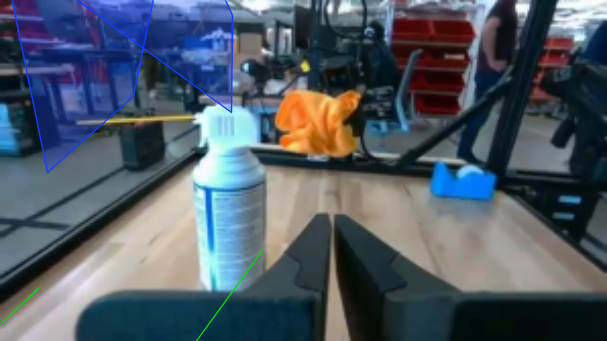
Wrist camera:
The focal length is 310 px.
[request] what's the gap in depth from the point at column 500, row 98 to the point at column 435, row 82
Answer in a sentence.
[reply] From the camera, the point at column 435, row 82 is more distant than the point at column 500, row 98 by 12.6 feet.
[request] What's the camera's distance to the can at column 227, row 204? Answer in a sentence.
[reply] From the viewpoint of this photo, the can at column 227, row 204 is 0.9 feet away.
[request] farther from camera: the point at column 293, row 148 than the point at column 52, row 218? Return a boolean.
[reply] False
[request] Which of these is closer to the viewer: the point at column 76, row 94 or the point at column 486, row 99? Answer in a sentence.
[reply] The nearer to the camera, of the point at column 76, row 94 and the point at column 486, row 99, is the point at column 486, row 99.
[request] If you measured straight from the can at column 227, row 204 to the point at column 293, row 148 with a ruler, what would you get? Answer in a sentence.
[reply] The distance separating the can at column 227, row 204 and the point at column 293, row 148 is roughly 0.7 feet.
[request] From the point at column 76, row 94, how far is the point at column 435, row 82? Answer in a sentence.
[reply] The segment joining the point at column 76, row 94 and the point at column 435, row 82 has a length of 16.7 feet.
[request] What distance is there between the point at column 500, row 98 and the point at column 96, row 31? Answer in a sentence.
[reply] From the point at column 500, row 98 to the point at column 96, row 31 it is 16.1 feet.
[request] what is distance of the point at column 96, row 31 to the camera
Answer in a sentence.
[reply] The distance from the camera to the point at column 96, row 31 is 13.1 feet.
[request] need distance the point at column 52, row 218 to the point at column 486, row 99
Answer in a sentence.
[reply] In the real scene, the point at column 52, row 218 and the point at column 486, row 99 are separated by 8.3 feet, point to point.
